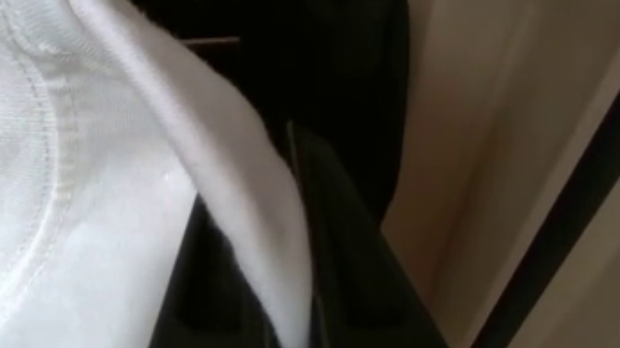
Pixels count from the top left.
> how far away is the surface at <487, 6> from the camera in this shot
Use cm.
about 68.1 cm
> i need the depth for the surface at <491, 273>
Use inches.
about 35.9 in
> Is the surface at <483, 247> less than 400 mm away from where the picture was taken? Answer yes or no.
no
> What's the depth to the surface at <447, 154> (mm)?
about 839 mm
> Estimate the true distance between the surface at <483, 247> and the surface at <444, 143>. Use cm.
about 17.7 cm
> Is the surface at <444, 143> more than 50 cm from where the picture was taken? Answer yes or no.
yes
